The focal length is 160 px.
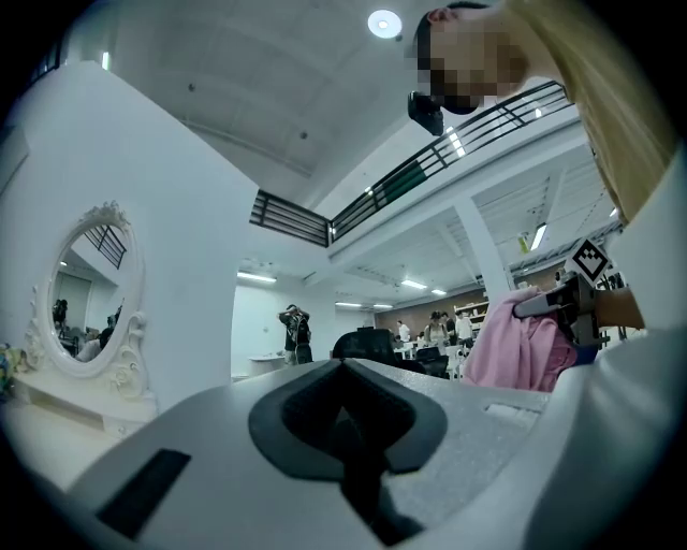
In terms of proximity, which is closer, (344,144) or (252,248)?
(252,248)

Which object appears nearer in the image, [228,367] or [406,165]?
[228,367]

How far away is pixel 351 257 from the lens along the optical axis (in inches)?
113.26

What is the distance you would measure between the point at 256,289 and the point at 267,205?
1.803 metres

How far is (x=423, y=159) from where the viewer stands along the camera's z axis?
2239 millimetres

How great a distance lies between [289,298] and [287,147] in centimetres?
446.2

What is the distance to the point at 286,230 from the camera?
2993 millimetres

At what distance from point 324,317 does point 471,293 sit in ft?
18.471

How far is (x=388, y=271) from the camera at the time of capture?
4252mm

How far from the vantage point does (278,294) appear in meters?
3.676

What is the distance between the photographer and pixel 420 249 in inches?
126.03

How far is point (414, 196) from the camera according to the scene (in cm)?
195.2

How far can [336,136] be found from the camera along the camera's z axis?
12.373ft

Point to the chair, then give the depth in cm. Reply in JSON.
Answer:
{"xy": [365, 346], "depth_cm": 69.1}

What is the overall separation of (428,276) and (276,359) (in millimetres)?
4668

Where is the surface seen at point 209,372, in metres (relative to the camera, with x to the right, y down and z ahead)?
(-0.569, 0.413, 0.513)

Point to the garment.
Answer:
[521, 344]

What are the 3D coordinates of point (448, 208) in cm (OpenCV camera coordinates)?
(126.4, -80.5, 168.6)

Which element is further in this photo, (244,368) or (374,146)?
(374,146)
